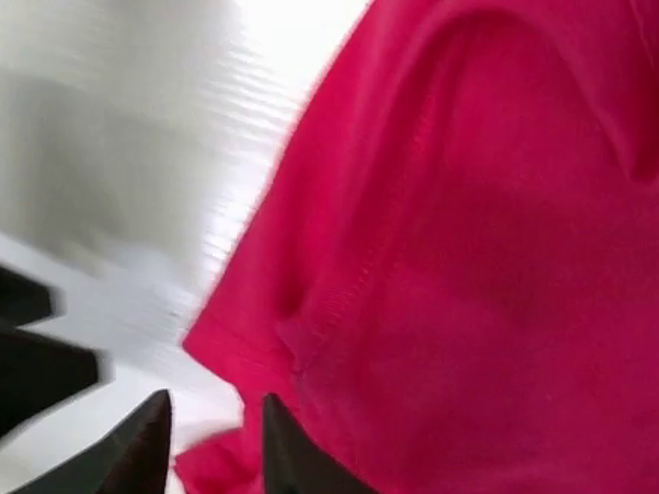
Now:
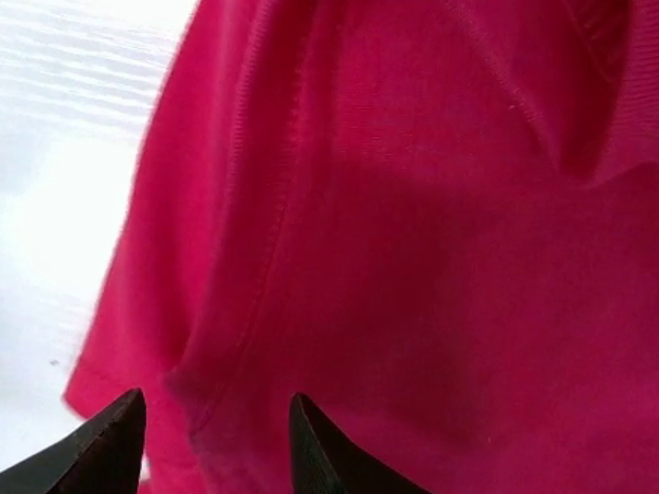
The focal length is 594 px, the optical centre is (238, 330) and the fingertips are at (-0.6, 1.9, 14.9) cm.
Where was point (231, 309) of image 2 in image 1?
[340, 276]
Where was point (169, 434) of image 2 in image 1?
[277, 373]
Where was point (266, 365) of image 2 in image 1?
[360, 327]
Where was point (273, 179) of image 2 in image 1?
[393, 181]
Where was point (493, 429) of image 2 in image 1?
[553, 393]
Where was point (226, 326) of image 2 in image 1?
[336, 292]
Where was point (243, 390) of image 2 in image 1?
[343, 346]
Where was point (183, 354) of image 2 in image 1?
[297, 311]
